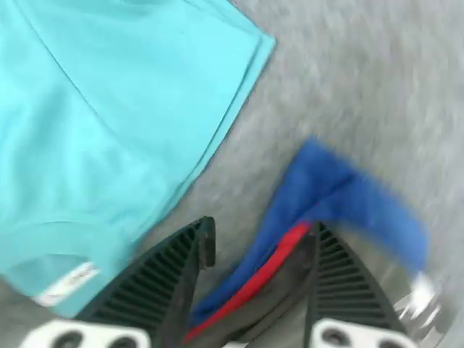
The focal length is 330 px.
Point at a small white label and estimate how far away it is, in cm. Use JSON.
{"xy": [85, 271], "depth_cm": 22.1}
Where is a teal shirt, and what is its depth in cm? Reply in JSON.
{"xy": [123, 93], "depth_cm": 20.0}
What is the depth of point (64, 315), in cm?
22.6
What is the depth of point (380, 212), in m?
0.230
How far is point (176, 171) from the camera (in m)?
0.220
